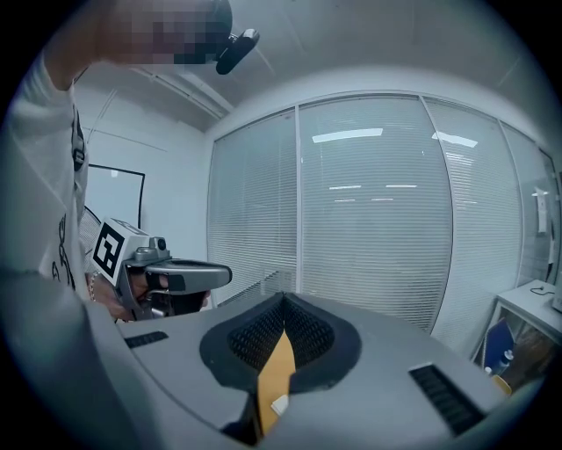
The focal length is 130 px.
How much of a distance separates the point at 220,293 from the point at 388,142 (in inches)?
86.05

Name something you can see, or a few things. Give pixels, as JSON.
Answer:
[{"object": "case", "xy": [278, 405]}]

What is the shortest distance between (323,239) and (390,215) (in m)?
0.481

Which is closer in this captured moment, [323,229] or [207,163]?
[323,229]

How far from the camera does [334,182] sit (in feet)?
2.921

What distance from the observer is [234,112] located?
1326mm

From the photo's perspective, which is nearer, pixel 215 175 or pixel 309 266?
pixel 309 266

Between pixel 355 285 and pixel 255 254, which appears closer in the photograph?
pixel 355 285

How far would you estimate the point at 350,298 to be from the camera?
0.808 metres

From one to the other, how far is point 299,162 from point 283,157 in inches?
6.60

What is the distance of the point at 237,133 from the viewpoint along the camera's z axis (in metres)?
1.301

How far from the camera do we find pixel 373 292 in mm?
742

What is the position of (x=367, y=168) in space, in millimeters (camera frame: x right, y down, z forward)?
(590, -390, 784)

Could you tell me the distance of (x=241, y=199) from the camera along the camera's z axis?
4.140 feet

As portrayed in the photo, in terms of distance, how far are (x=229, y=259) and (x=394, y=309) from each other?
151.7 cm

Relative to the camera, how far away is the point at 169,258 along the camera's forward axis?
163 millimetres

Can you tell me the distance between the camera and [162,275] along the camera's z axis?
11.6cm

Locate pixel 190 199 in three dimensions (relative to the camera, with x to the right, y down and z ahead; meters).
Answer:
(-1.171, -0.319, 1.499)
